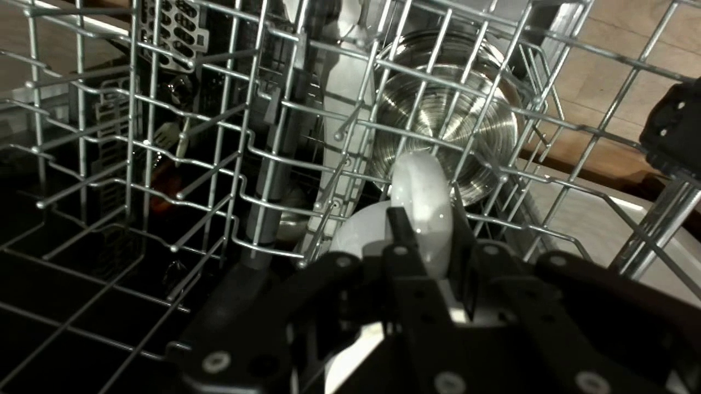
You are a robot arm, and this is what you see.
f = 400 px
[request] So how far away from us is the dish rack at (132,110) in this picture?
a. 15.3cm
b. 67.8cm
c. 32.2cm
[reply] c
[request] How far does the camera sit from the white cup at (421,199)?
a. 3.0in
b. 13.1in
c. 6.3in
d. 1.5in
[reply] c
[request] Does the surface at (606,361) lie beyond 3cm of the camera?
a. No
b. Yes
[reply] b
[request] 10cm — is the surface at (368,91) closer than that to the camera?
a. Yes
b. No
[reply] b
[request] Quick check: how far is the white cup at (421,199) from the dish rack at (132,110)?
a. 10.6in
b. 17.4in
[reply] a
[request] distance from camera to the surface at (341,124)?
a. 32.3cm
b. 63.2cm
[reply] a
